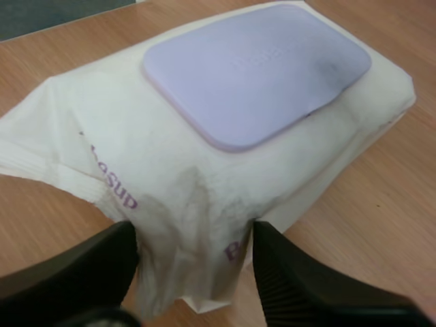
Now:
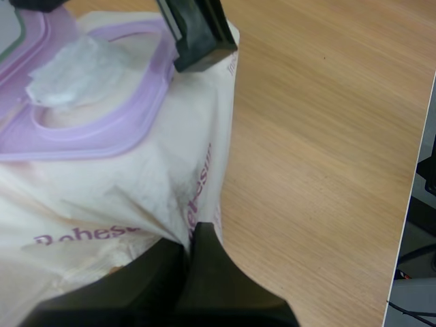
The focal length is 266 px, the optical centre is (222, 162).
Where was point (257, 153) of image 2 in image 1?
[425, 240]
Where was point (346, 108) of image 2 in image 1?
out of view
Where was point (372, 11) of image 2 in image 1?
out of view
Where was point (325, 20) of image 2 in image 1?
out of view
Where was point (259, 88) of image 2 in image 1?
[421, 160]
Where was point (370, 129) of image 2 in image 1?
out of view
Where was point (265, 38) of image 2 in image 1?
[424, 103]
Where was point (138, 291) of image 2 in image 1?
on the gripper
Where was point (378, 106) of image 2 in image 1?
out of view
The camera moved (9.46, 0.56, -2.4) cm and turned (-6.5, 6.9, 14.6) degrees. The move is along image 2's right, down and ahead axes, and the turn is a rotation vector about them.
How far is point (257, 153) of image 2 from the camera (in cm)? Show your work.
Same point in image 1: (425, 240)
Lens distortion: small
With the camera's turn undone = (425, 240) rotated by (6.5, -6.9, -14.6) degrees = (384, 159)
Shift in x = 384 − 257 = 127 px
Pixels from centre = 384 − 222 = 162 px
Depth = (focal length × move right − pixels from centre × move ahead) / shift = (266 × 9.46 − 162 × (-2.4)) / 127 = (2516.36 − (-388.8)) / 127 = 2905.16 / 127 = 22.9 cm
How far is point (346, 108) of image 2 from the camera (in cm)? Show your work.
Same point in image 1: out of view, so can't triangulate
Depth ≈ 26.4 cm
